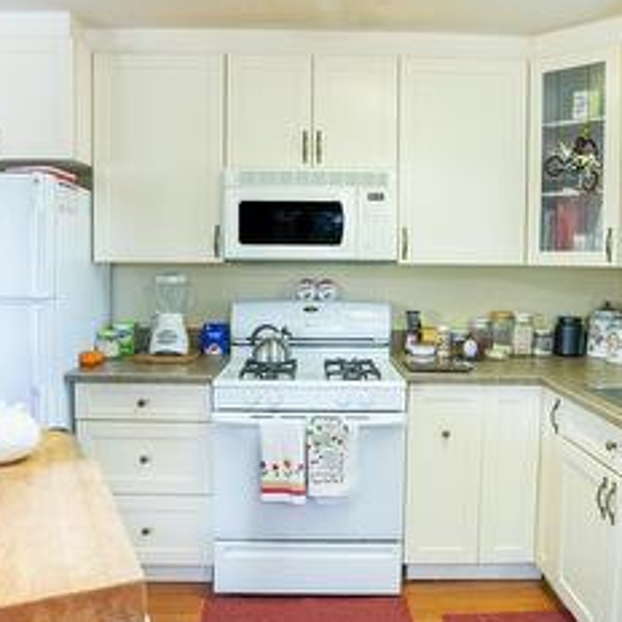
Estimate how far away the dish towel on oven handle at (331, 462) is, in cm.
224.0
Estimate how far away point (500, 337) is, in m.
2.928
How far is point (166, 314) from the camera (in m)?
2.678
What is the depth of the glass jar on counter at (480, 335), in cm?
290.8
